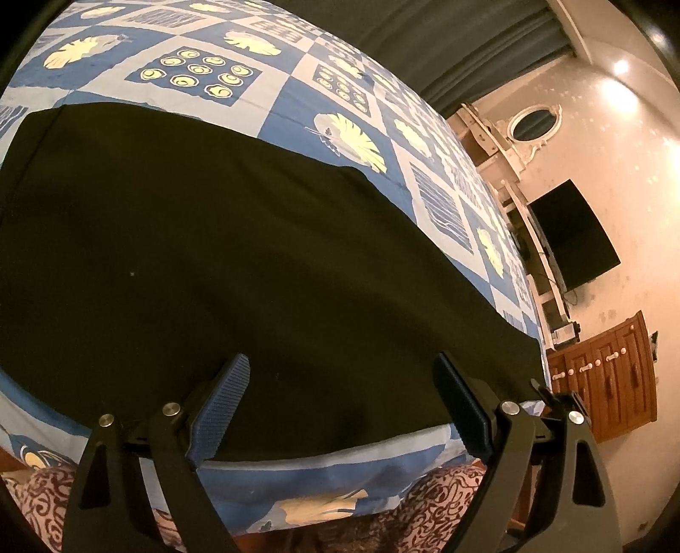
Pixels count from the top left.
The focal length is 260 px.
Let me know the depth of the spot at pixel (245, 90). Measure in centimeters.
It's 23.8 centimeters away.
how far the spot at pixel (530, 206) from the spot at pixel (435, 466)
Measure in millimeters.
Approximately 2319 millimeters.
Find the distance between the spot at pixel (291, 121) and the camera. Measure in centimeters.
Depth: 26.0 centimeters.
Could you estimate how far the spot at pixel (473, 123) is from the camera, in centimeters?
I'd estimate 214.5 centimeters.
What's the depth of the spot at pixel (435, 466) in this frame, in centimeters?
Somewhere near 20.5 centimeters.
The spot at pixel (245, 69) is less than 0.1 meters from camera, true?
Nope
